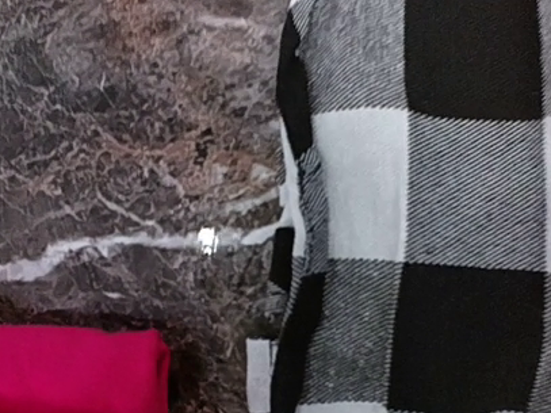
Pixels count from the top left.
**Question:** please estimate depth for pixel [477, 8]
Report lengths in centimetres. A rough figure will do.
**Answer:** 12 centimetres

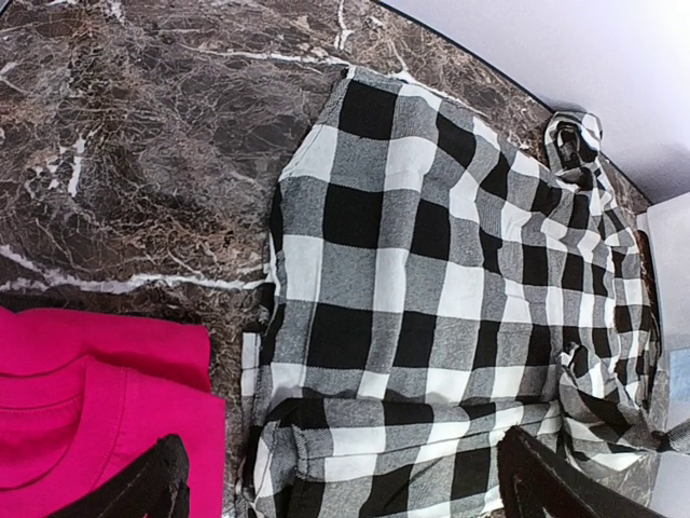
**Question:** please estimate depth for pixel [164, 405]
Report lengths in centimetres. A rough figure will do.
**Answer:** 15 centimetres

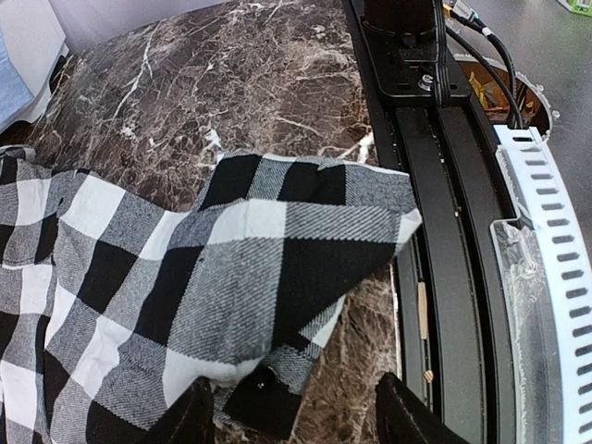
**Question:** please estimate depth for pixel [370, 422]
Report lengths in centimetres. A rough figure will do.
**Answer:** 8 centimetres

